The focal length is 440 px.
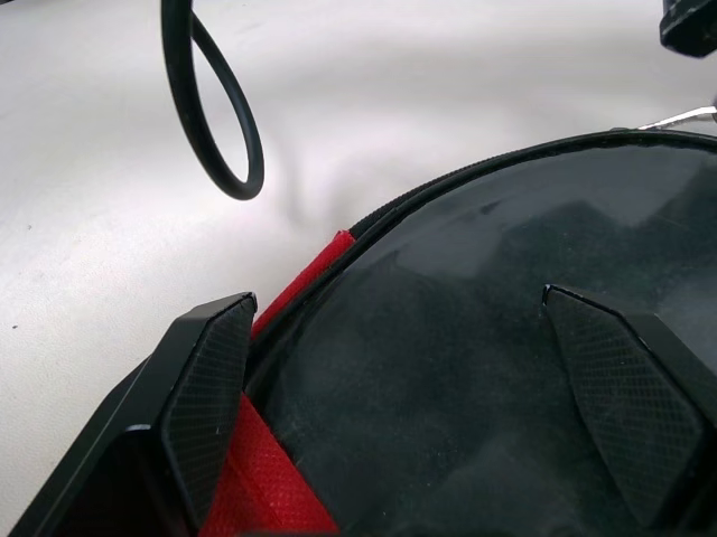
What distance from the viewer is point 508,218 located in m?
0.121

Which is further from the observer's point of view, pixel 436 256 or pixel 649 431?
pixel 436 256

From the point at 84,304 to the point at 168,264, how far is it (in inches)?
1.14

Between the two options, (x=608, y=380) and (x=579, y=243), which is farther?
(x=579, y=243)

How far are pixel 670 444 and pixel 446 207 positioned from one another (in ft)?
0.247

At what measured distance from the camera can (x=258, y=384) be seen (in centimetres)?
9.8

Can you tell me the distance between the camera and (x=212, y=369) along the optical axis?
7.4 cm

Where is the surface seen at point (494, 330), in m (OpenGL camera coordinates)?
(0.033, -0.015, -0.104)

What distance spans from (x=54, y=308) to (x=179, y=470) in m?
0.109

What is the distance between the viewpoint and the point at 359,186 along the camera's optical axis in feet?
0.518

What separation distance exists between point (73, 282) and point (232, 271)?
0.186 feet

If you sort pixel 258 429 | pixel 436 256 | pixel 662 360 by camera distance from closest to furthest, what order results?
1. pixel 662 360
2. pixel 258 429
3. pixel 436 256

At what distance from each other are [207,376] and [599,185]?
0.398 feet

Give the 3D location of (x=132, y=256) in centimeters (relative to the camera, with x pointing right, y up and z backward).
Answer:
(-7.6, 0.4, -15.1)

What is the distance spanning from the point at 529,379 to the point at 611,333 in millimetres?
24

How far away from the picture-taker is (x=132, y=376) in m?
0.068

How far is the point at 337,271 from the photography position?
0.367ft

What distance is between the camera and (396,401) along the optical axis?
0.313ft

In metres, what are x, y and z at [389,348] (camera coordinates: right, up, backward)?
(0.008, -0.018, -0.103)

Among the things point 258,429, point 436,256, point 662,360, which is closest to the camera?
point 662,360

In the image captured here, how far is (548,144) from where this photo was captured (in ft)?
0.459

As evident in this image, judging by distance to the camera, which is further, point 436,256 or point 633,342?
point 436,256

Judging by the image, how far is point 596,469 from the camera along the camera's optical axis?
83 millimetres
